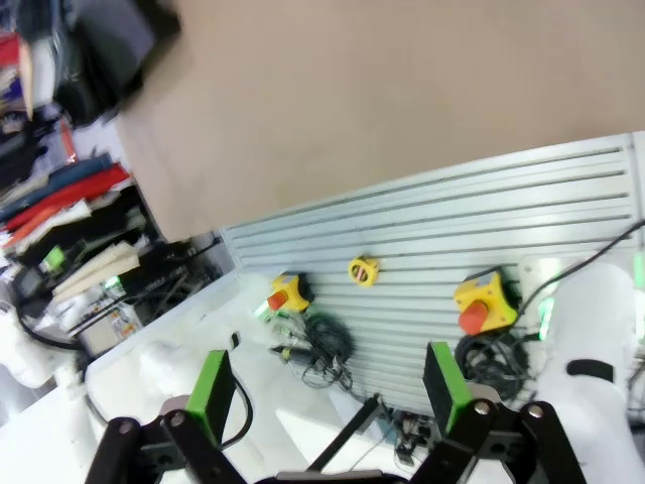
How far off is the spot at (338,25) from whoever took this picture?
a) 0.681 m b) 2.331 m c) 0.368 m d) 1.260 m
c)
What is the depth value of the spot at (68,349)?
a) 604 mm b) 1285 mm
a)
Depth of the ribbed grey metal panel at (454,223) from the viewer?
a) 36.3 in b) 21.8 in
b)
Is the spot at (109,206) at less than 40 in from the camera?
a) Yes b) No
b)
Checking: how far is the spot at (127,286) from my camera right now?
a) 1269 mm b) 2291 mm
b)
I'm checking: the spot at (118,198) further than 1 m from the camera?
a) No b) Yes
b)
